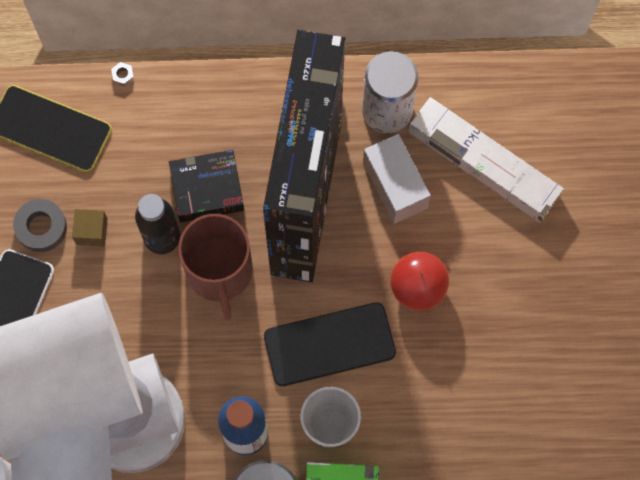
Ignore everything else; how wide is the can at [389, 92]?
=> Roughly 0.06 metres.
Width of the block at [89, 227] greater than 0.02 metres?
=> Yes
